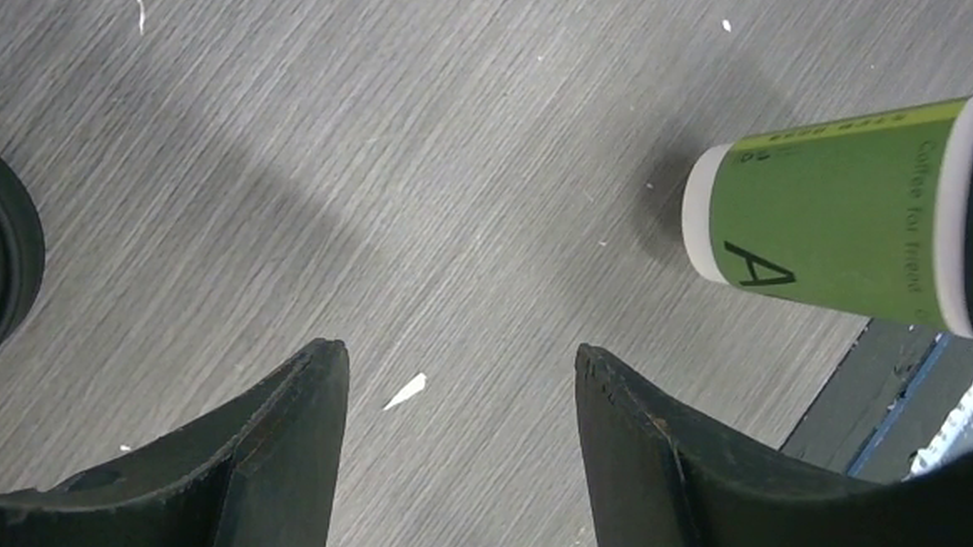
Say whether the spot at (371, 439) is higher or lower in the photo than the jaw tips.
lower
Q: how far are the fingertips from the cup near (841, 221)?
14.4 cm
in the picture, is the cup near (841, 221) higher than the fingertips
yes
